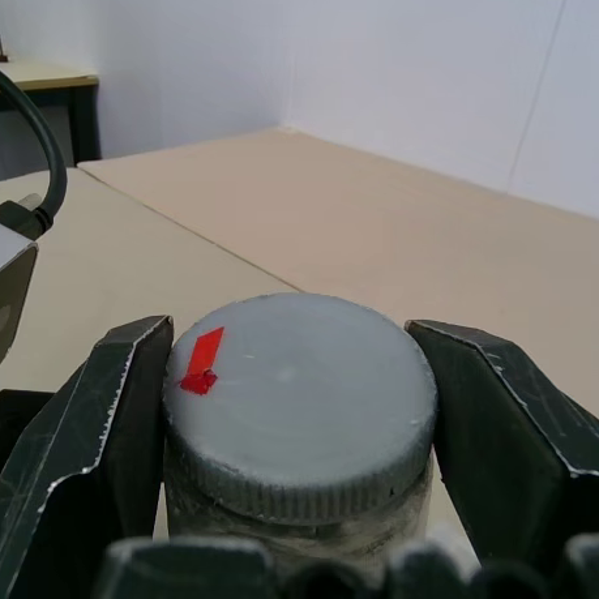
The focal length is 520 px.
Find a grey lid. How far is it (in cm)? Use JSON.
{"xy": [311, 430], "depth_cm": 7.7}
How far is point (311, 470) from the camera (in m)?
0.07
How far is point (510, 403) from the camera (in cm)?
6.6
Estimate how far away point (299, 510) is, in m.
0.07
